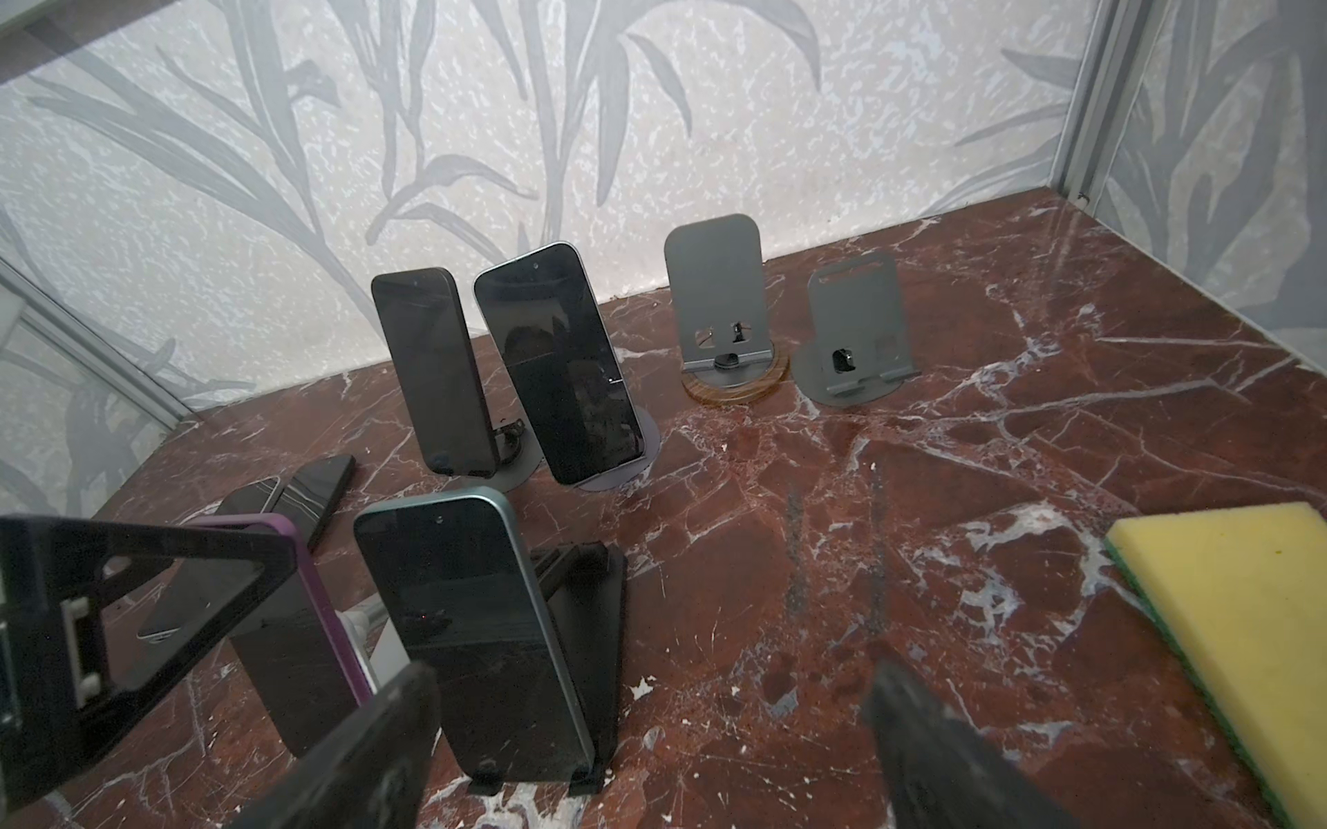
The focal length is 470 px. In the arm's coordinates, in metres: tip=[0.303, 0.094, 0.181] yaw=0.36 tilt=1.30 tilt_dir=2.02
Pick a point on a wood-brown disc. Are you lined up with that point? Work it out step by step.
Wood-brown disc: at (731, 393)
Spot straight below the gripper: below the image
Offset right in the image ≈ 0.026 m
Offset up in the image ≈ 0.260 m
Image right, in the arm's axes = (cos(yaw), sin(yaw)) = (cos(0.36), sin(0.36)) = (0.936, 0.352)
Image up, in the arm's axes = (-sin(yaw), cos(yaw)) = (-0.352, 0.936)
Move = offset right · image right + offset up · image up = 0.026 · (0.936, 0.352) + 0.260 · (-0.352, 0.936) = (-0.067, 0.253) m
New position = tip + move = (0.303, 0.094) + (-0.067, 0.253) = (0.236, 0.347) m
Distance to move = √((-0.067)² + 0.253²) = 0.262 m
Lined up (within 0.02 m)? 0.262 ≥ 0.02, so no
